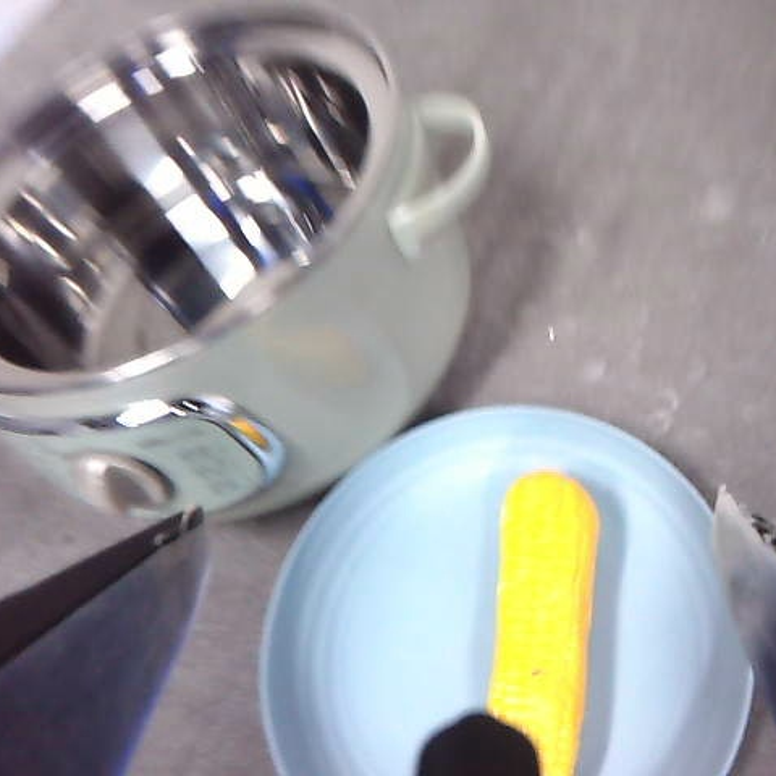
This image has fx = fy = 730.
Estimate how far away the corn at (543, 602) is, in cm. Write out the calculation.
True size ~ 10.4 cm
Edges: (532, 743), (554, 471)
Apparent size = sqrt((554 - 532)**2 + (743 - 471)**2) = 273 px
Depth = focal length * true size / apparent size = 730 * 10.4 / 273 = 27.8 cm
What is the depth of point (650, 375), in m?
0.37
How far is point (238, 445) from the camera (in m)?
0.30
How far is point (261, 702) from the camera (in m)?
0.30
